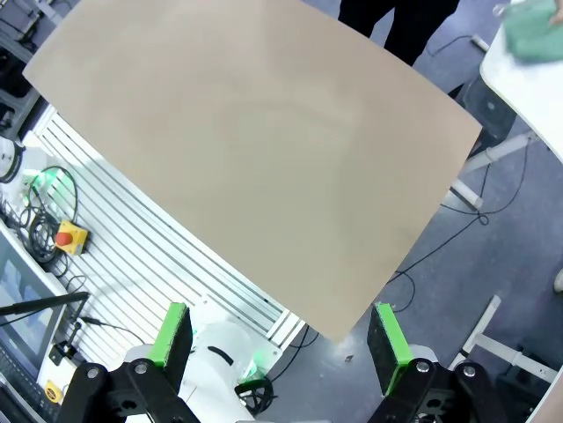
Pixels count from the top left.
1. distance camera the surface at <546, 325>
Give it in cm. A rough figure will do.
Close to 140 cm.
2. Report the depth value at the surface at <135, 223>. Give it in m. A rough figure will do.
Approximately 0.78 m.
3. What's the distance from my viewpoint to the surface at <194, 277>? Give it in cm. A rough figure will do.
I'd estimate 76 cm.
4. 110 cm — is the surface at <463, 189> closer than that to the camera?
No.
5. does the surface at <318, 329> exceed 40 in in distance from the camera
No.
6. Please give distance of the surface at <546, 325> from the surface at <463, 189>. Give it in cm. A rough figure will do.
That's roughly 108 cm.
